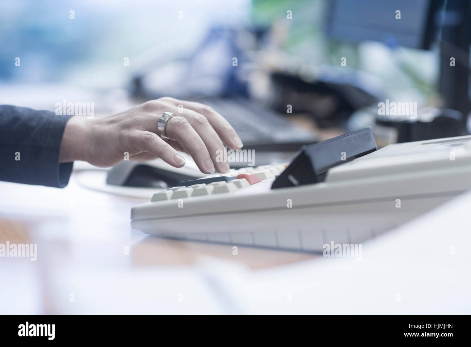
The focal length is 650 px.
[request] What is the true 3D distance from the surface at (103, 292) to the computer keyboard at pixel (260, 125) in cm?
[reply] 52
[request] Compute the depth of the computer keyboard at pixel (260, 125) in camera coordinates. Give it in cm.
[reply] 91
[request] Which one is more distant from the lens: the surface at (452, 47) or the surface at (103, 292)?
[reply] surface at (452, 47)
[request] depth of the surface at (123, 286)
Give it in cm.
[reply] 44
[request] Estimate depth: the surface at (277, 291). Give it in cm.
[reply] 43
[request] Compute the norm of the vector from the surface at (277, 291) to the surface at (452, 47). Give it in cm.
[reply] 68
